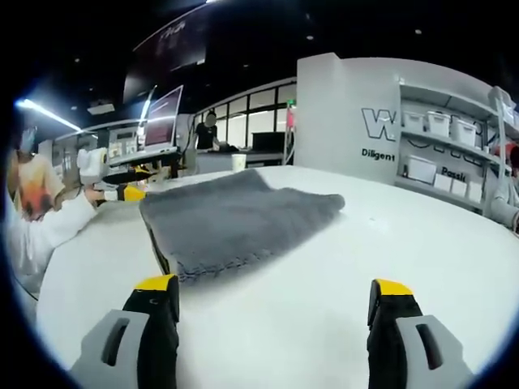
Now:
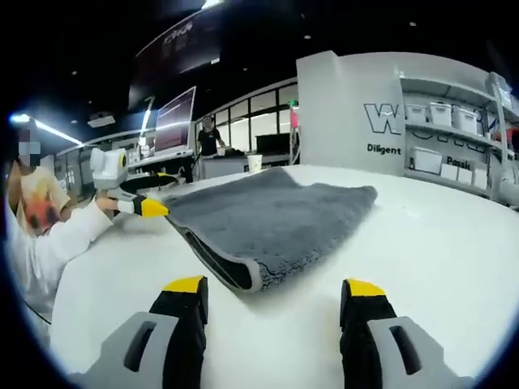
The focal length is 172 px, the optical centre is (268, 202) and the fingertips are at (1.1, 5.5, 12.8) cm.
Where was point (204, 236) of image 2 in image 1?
[159, 235]
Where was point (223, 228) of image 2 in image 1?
[184, 228]
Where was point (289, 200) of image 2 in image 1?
[254, 203]
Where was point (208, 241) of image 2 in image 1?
[160, 239]
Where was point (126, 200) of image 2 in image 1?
[111, 190]
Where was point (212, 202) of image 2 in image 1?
[184, 200]
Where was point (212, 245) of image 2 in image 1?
[161, 243]
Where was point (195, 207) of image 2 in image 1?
[167, 204]
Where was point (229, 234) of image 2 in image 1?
[188, 234]
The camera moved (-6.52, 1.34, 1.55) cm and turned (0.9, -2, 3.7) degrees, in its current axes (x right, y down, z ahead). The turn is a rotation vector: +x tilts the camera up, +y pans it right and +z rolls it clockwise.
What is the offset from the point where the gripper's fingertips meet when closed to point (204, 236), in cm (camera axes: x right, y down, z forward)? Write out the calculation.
In image 1: (159, 235)
Lens distortion: too large to triangulate
Estimated depth ≈ 19.2 cm
Right of the camera ≈ -7.6 cm
Down from the camera ≈ 4.0 cm
Offset = (right, down, depth) − fingertips = (-7.6, 4.0, 19.2) − (1.1, 5.5, 12.8) = (-8.7, -1.5, 6.4) cm
Between the fingers? no
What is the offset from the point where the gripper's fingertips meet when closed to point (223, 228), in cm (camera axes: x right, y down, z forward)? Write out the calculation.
In image 1: (184, 228)
Lens distortion: too large to triangulate
Estimated depth ≈ 21.5 cm
Right of the camera ≈ -5.8 cm
Down from the camera ≈ 3.3 cm
Offset = (right, down, depth) − fingertips = (-5.8, 3.3, 21.5) − (1.1, 5.5, 12.8) = (-6.9, -2.2, 8.7) cm
Between the fingers? no
